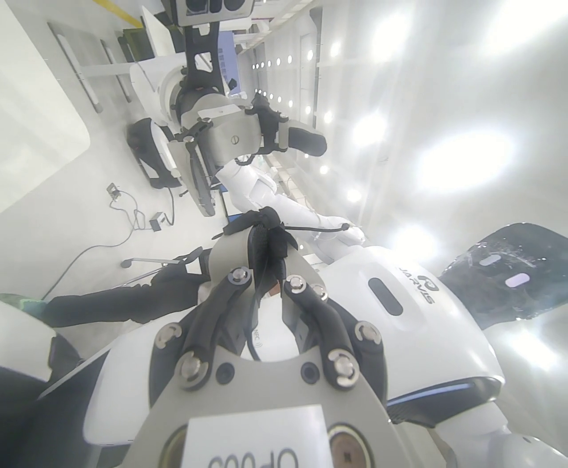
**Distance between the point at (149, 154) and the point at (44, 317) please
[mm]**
Just about 1678 mm.

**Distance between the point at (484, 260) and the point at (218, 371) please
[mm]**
Just about 577 mm.

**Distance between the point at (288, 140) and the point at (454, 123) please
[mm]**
Just about 4412 mm.

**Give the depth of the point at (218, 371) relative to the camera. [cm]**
It's roughly 6.1 cm from the lens.

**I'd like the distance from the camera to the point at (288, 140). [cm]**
Approximately 19.4 cm.

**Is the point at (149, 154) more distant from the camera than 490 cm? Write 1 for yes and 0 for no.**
0

